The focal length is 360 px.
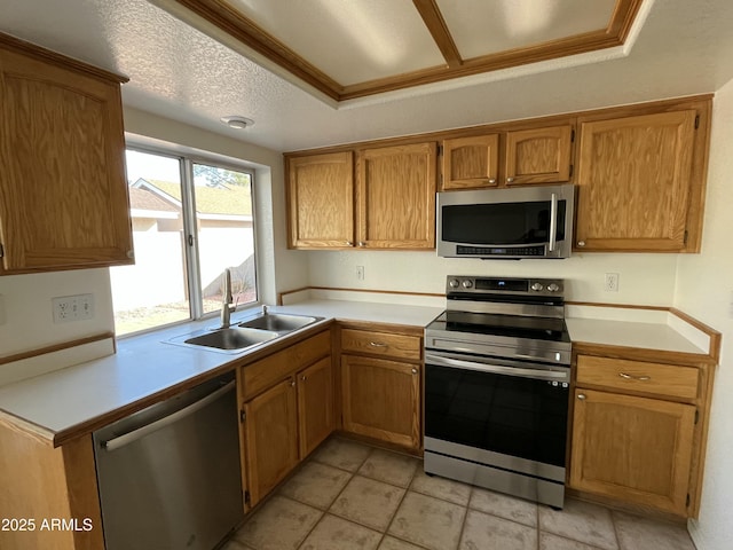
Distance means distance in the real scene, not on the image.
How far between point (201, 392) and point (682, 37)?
2203 millimetres

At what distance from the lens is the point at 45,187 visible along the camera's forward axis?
1.29 meters

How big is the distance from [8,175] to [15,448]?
0.90m

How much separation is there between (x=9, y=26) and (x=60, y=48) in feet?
0.48

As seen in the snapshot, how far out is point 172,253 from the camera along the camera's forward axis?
223 cm

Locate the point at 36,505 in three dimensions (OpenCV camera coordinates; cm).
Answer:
(-109, 76, 120)

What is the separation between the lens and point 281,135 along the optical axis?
7.73 feet

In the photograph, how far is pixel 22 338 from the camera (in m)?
1.43

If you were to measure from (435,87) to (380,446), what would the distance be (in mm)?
2186

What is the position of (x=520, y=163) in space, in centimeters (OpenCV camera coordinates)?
(90, -65, 213)

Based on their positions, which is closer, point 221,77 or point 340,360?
point 221,77

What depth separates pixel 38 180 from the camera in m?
1.27

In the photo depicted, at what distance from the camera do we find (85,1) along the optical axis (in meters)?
1.01

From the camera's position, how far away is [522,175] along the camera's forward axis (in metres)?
2.12

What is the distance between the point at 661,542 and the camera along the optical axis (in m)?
1.71

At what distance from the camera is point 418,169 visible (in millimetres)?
2400

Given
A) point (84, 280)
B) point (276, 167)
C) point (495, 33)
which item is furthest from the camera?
point (276, 167)

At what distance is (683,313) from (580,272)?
1.78ft

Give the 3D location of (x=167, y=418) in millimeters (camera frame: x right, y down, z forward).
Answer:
(-746, 539, 1365)

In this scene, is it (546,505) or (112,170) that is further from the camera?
(546,505)

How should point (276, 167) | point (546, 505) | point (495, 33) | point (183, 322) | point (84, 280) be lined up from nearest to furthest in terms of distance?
point (495, 33)
point (84, 280)
point (546, 505)
point (183, 322)
point (276, 167)

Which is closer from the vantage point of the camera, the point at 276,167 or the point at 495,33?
the point at 495,33

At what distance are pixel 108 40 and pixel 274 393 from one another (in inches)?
63.9
